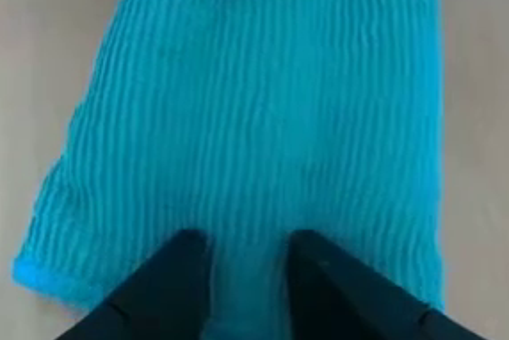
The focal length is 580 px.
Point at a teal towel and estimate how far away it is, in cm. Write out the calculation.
Position in the image: (253, 134)
Opposite edges: (68, 132), (440, 132)
Apparent span = 440 - 68 = 372 px
Real span: about 7.7 cm
Depth = focal length * real span / apparent span = 580 * 7.7 / 372 = 12.0 cm
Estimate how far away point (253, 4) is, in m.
0.129
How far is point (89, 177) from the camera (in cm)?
11.3
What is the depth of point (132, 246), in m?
0.109
